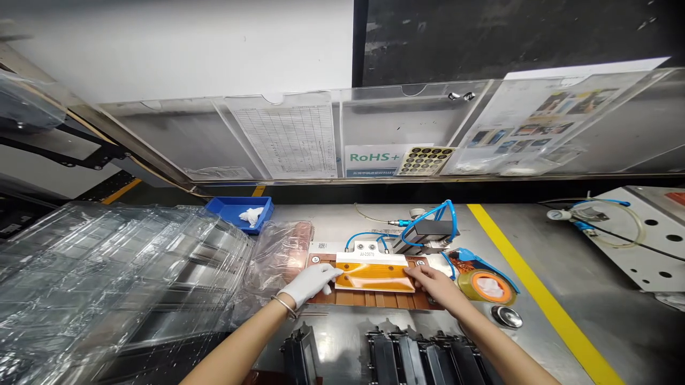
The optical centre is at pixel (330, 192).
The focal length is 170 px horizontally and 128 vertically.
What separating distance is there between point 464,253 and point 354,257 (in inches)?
12.39

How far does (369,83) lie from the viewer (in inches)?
12.45

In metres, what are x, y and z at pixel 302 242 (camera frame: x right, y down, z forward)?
(-0.089, 0.208, 0.534)

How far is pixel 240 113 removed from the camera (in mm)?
353

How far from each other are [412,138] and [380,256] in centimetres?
38.7

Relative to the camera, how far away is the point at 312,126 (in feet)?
1.223

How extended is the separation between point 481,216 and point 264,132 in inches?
31.51

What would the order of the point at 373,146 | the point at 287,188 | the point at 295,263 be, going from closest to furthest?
the point at 373,146, the point at 295,263, the point at 287,188

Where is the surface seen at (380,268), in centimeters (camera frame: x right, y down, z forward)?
(11.6, 23.2, 39.3)

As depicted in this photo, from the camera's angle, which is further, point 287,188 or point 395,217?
point 287,188

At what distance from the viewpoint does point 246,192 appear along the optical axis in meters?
1.893

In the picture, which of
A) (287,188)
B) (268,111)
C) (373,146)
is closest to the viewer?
(268,111)

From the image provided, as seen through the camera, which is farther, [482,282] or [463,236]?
[463,236]

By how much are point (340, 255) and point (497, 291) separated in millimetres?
401

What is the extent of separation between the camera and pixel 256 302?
15.19 inches

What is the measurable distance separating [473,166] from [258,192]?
1849 millimetres

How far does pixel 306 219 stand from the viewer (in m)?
0.628

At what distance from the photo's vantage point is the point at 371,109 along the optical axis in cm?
33.8

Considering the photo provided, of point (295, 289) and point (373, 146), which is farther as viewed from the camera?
point (373, 146)

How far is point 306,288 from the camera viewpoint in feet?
1.033

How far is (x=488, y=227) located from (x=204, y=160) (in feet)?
3.157

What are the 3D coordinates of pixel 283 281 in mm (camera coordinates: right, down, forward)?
(-120, 299, 432)

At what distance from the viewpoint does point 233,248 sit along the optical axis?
439 mm
